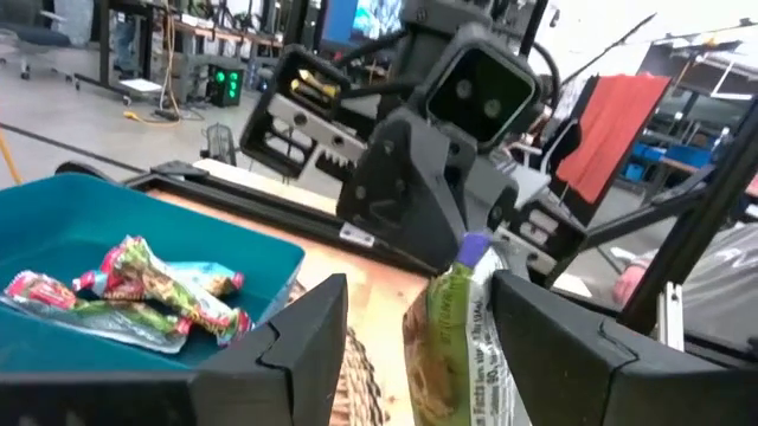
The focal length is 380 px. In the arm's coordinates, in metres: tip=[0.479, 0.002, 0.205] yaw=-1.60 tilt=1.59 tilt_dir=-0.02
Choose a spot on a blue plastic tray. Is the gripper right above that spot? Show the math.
Blue plastic tray: pixel (69, 214)
Where the gripper would land: (409, 304)
Offset right in the picture ≈ -0.295 m
Offset up in the picture ≈ 0.263 m
Picture right, in the arm's axes = (cos(yaw), sin(yaw)) = (cos(-1.60), sin(-1.60)) = (-0.029, -1.000)
Picture up, in the arm's axes = (-sin(yaw), cos(yaw)) = (1.000, -0.029)
Move = offset right · picture right + offset up · picture up = -0.295 · (-0.029, -1.000) + 0.263 · (1.000, -0.029) = (0.272, 0.287) m
Target = tip + move = (0.479, 0.002) + (0.272, 0.287) = (0.751, 0.289) m
Distance to move = √(0.272² + 0.287²) = 0.395 m
Lined up (within 0.02 m)? 0.395 ≥ 0.02, so no
